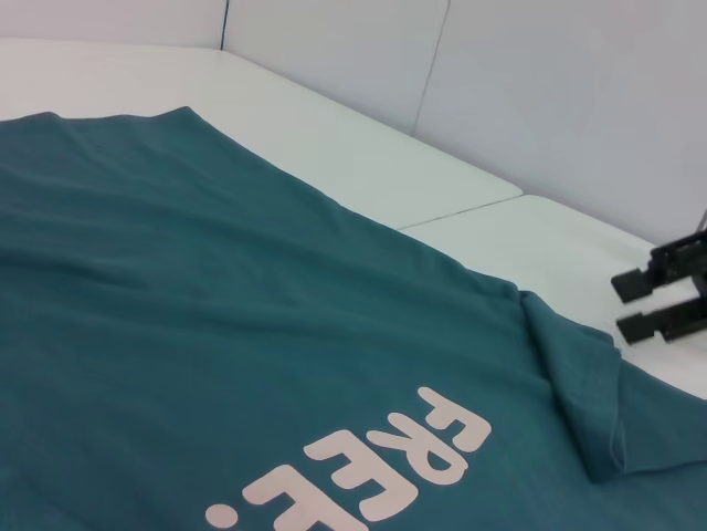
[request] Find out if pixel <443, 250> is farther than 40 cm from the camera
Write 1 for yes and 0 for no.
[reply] 1
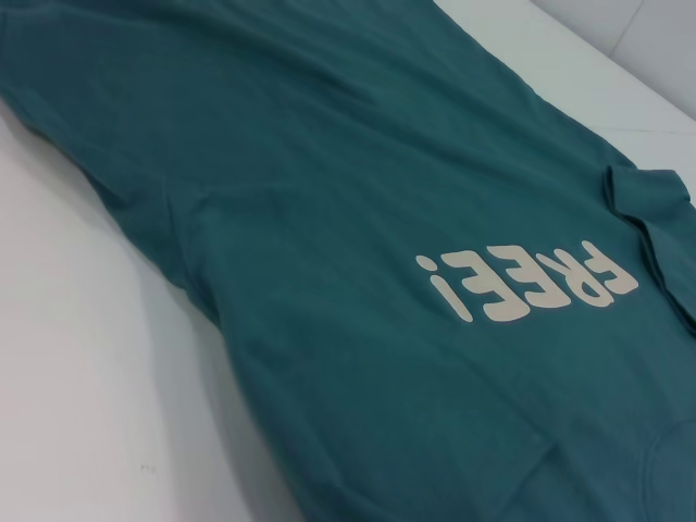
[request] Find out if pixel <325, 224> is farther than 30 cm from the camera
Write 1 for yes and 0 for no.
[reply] 1
